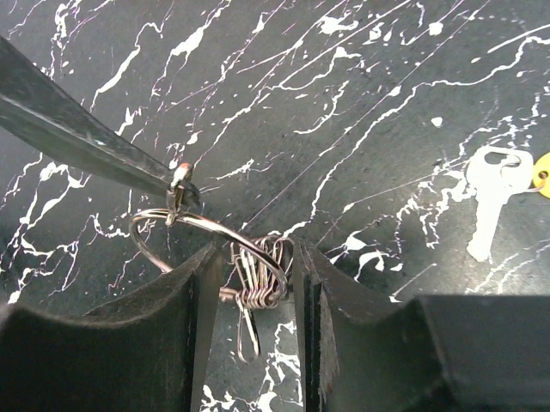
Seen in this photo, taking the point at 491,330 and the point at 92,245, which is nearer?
the point at 491,330

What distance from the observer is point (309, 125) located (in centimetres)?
19.3

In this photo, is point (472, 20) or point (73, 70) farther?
point (73, 70)

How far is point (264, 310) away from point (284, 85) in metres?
0.13

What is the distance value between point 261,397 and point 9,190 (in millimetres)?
281

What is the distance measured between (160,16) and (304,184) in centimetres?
17.0

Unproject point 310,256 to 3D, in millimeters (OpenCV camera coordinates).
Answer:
(13, 17, 126)

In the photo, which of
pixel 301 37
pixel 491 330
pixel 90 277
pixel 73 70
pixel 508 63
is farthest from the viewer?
pixel 73 70

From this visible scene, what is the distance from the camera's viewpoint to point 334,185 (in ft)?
0.60

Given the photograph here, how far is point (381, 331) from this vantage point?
50 millimetres

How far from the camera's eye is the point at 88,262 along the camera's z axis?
253mm

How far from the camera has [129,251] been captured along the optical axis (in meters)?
0.24

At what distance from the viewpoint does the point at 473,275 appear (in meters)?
0.16

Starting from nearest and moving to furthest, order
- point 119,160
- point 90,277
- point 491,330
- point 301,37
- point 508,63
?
point 491,330, point 119,160, point 508,63, point 301,37, point 90,277

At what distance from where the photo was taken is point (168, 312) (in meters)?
0.08

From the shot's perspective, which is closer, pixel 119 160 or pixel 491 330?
pixel 491 330

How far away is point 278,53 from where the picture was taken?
204 mm

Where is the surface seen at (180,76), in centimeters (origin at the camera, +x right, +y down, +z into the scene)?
(-6.5, -9.1, 23.2)

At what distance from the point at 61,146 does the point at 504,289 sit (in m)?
0.19

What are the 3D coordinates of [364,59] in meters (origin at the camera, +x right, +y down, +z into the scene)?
(0.049, -0.082, 0.183)

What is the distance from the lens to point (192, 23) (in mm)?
231

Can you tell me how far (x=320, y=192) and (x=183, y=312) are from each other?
11.4cm
